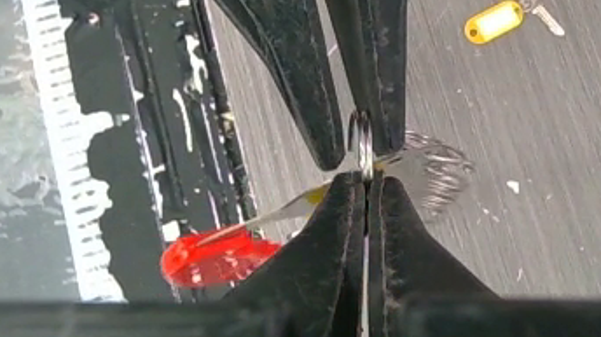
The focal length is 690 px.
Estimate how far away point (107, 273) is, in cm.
49.9
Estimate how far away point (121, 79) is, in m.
0.525
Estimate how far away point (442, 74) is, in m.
0.531
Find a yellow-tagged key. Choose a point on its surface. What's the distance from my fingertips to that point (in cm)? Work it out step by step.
Where the fingertips would meet: at (366, 188), depth ≈ 14.9 cm
Yellow-tagged key: at (500, 18), depth ≈ 53.3 cm
Forward = object depth - fingertip depth = 53.3 - 14.9 = 38.4 cm
Right of the fingertips ≈ 9.8 cm
Down from the fingertips ≈ -8.6 cm
Straight-line distance = sqrt(forward^2 + right^2 + down^2) = sqrt(38.4^2 + 9.8^2 + (-8.6)^2) = 40.6 cm
